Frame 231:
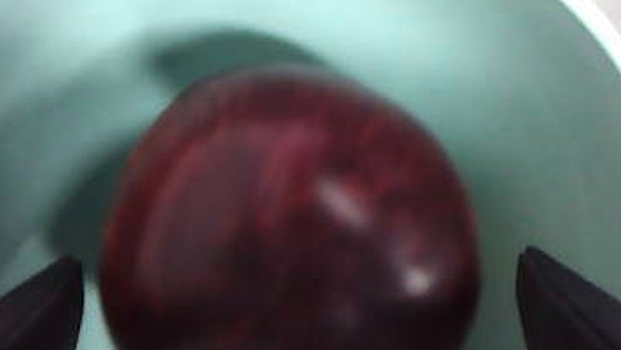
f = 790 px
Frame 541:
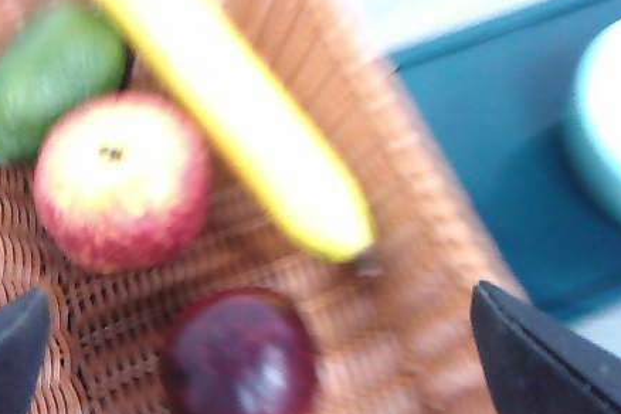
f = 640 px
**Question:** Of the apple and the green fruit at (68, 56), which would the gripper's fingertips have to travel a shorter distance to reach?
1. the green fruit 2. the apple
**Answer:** 2. the apple

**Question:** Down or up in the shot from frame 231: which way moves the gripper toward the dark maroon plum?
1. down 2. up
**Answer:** 2. up

